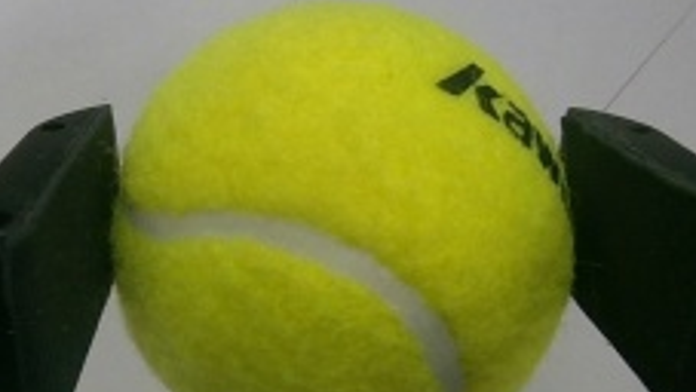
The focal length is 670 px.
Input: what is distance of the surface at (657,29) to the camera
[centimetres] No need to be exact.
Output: Looking through the camera, the surface at (657,29) is about 26 cm away.
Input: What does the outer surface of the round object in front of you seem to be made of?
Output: It seems to be covered in fuzzy felt.
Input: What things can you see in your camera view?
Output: A tennis ball and two dark gripper fingers
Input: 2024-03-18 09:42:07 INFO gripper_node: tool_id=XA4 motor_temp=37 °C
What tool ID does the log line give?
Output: XA4
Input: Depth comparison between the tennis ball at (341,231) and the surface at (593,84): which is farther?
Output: Between the tennis ball at (341,231) and the surface at (593,84), the object deeper in the scene is the surface at (593,84).
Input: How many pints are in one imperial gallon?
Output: 8 pints
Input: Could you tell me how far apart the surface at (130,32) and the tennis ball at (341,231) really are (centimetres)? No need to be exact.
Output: The distance separating the surface at (130,32) and the tennis ball at (341,231) is roughly 18 cm.
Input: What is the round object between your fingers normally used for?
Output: Playing tennis
